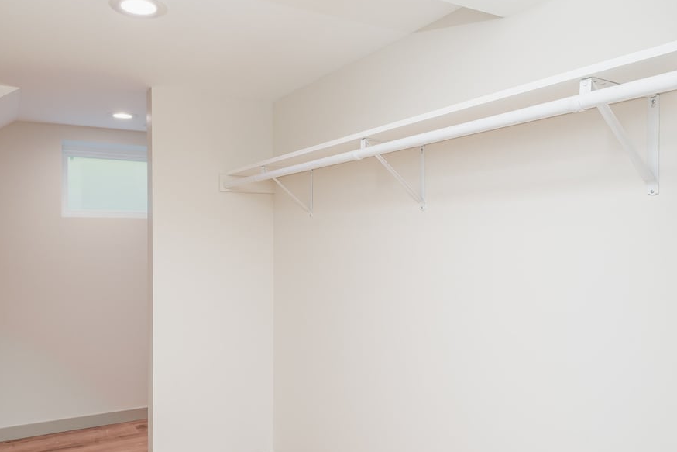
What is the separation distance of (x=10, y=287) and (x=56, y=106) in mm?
1414

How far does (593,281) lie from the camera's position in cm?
173

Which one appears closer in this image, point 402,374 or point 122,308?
point 402,374

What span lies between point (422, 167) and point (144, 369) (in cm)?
323

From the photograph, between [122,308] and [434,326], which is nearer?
[434,326]

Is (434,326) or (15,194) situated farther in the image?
(15,194)

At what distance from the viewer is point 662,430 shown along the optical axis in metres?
1.57

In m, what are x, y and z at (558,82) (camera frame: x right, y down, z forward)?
(0.55, -0.36, 1.46)

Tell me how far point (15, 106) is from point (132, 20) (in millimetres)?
1749

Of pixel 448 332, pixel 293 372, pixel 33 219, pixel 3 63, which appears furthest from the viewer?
pixel 33 219

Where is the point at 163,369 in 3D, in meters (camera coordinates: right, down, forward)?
(-1.03, 0.84, 3.16)

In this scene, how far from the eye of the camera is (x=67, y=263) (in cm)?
415

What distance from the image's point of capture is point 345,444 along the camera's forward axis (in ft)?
9.45

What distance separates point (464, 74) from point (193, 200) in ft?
5.87

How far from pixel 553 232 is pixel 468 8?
875 mm

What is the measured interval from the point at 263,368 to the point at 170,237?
104cm

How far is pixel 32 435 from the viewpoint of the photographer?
393 centimetres

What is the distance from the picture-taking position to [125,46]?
2.50 meters

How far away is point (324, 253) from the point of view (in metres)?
3.05

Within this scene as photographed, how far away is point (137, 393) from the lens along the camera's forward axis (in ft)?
14.5

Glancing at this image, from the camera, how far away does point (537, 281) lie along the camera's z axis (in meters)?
1.90

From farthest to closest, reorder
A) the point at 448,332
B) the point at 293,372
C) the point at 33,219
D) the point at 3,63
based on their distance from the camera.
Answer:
1. the point at 33,219
2. the point at 293,372
3. the point at 3,63
4. the point at 448,332

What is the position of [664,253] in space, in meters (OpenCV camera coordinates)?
(0.87, 0.08, 1.57)
